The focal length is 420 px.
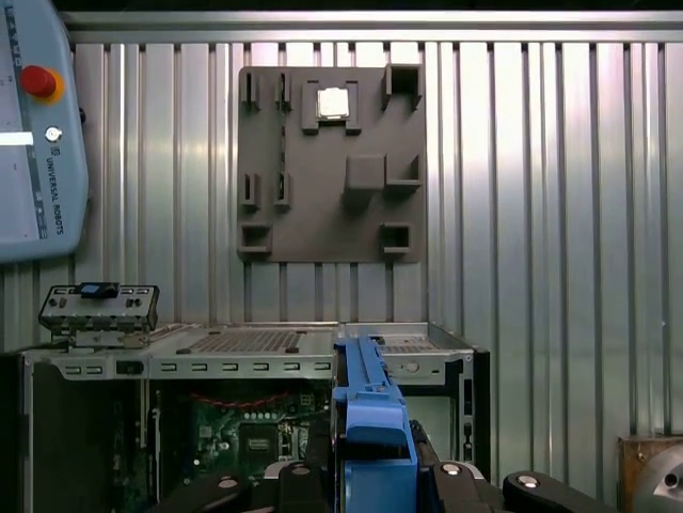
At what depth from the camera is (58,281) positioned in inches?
18.33

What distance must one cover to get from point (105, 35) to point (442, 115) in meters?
0.393

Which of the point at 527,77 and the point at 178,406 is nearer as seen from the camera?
the point at 178,406

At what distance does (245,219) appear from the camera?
0.460m

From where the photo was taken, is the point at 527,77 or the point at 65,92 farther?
the point at 527,77

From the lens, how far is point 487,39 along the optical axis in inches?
18.92

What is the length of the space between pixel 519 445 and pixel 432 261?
0.756 feet

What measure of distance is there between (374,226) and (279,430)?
0.243 meters

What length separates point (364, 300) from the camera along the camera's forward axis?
472mm

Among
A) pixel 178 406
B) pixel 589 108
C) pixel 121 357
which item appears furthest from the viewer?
pixel 589 108

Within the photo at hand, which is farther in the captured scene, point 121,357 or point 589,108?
point 589,108

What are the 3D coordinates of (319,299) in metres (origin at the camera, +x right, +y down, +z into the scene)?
(-0.025, 0.043, 0.471)

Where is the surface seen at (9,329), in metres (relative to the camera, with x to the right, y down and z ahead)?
(-0.368, 0.076, 0.462)

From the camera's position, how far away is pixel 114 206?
0.469m

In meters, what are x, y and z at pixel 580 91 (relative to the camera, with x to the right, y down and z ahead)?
(0.275, -0.196, 0.483)

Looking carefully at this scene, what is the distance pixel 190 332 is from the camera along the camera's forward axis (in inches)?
15.71

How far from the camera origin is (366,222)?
18.43 inches

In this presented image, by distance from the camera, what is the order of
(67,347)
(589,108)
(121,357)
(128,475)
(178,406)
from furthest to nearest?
(589,108)
(128,475)
(178,406)
(67,347)
(121,357)

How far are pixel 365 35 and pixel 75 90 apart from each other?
1.049 feet

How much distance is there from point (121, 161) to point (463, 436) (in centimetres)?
44.4

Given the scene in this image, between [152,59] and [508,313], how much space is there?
0.495 m

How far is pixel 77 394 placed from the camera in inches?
14.90

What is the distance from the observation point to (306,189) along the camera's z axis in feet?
1.528
